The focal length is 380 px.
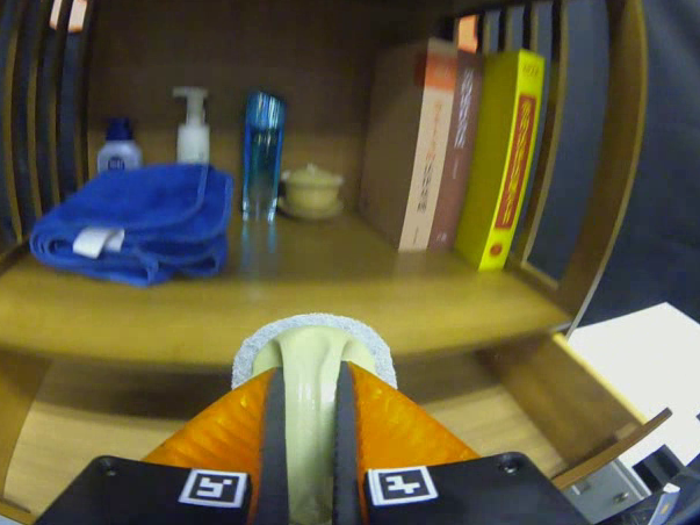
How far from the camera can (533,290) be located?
389mm

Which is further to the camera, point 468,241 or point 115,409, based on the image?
point 468,241

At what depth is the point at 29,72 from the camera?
25.1 cm

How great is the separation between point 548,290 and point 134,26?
67.1cm

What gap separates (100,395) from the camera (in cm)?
29.4

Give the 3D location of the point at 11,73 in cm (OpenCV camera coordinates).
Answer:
(-33.1, -20.4, 21.2)

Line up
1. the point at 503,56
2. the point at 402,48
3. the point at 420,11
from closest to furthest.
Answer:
the point at 503,56, the point at 402,48, the point at 420,11

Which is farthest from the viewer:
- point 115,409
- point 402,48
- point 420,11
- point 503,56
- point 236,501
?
point 420,11

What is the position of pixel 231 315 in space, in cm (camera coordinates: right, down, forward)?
(-9.3, 5.0, 29.2)

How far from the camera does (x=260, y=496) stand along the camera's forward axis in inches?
2.61

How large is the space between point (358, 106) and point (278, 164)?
17.1 centimetres

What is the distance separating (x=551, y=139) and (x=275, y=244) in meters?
0.346

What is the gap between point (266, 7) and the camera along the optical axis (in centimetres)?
42.2

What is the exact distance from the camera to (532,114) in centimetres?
35.4

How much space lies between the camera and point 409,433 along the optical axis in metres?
0.098

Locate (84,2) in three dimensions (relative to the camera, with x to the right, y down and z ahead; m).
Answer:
(-0.364, -0.408, 0.305)

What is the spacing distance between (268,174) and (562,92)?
1.294 feet

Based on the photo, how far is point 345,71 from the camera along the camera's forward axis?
1.651ft

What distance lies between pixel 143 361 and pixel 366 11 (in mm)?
597

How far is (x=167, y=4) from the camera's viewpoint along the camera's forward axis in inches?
14.75

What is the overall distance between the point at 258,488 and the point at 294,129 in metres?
0.543

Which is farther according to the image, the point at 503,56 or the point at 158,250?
the point at 503,56
